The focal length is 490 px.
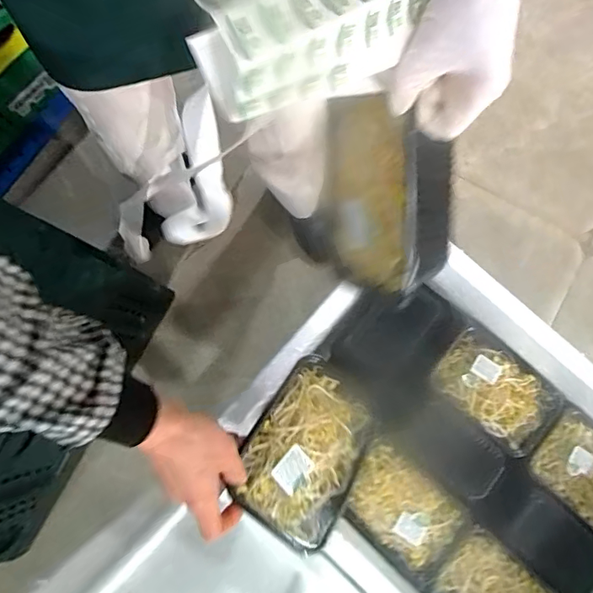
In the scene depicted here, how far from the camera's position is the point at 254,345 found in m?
1.095

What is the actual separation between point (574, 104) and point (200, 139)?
102.8 cm

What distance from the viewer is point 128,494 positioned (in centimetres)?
120.2

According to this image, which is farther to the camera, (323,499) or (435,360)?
(435,360)

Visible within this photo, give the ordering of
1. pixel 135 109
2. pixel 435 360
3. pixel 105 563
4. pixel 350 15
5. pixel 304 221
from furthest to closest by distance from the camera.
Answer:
pixel 304 221 > pixel 435 360 > pixel 135 109 > pixel 105 563 > pixel 350 15

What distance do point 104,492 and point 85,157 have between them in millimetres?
810

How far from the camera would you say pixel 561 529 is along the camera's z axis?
2.302 ft

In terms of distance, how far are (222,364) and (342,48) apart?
0.873 metres

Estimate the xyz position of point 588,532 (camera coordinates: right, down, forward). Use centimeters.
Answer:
(42.5, 34.3, 69.7)

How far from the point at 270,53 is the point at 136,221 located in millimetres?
790

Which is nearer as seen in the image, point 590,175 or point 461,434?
point 461,434

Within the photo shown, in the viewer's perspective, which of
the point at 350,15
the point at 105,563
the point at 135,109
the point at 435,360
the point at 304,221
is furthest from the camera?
the point at 304,221

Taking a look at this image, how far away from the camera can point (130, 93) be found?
0.646 m

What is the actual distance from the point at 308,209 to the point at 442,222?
66.2cm

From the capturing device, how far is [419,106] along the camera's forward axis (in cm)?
33.3

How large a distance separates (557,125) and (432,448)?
35.85 inches

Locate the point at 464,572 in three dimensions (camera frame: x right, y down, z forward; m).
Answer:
(0.243, 0.397, 0.708)

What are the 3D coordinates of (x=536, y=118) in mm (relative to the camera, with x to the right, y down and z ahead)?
(610, -454, 1175)

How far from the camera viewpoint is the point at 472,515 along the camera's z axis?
712 mm

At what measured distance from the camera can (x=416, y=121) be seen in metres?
0.337

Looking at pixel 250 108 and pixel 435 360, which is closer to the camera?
pixel 250 108

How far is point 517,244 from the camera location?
3.963ft

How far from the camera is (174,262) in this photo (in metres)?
1.160
